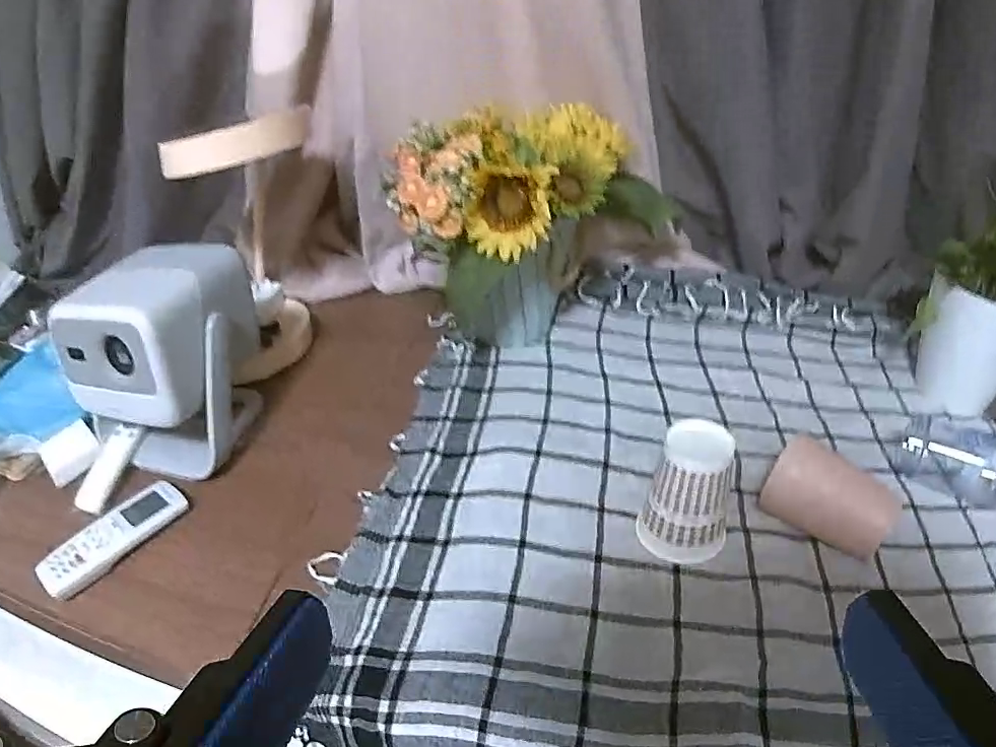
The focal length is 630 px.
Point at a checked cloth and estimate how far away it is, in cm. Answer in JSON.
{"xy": [696, 643], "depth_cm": 40.2}
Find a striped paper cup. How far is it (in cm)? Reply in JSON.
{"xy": [687, 489], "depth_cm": 43.3}
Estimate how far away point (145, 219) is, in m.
0.699
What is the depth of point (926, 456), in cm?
52.9
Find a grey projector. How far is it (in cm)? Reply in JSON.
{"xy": [148, 338], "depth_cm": 39.6}
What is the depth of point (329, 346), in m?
0.706
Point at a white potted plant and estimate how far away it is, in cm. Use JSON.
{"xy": [975, 338], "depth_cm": 59.9}
